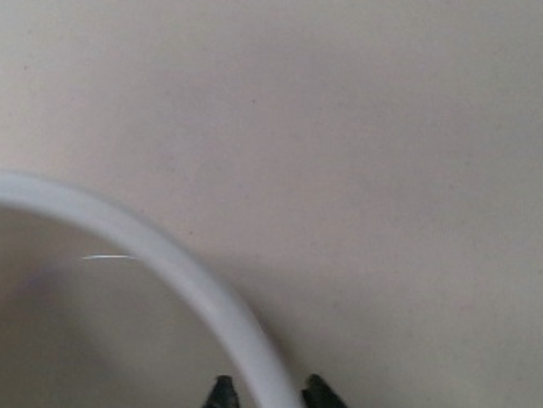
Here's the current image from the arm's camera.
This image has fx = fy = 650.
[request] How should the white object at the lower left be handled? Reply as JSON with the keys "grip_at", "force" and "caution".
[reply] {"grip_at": "the rim", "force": "gentle but firm", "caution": "keep it level and avoid knocking it, as it may be breakable or hold something"}
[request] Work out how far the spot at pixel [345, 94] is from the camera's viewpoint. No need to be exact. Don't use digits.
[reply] One hundred seventy-eight millimetres
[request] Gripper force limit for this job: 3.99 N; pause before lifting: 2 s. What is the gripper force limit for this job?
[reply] 3.99 N
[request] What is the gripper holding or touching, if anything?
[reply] Its two dark fingertips are on either side of the white rim, but it isn't clear whether they have closed on it.
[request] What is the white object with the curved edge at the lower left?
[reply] It is a round, open white container, such as a bowl or cup, only partly in view.
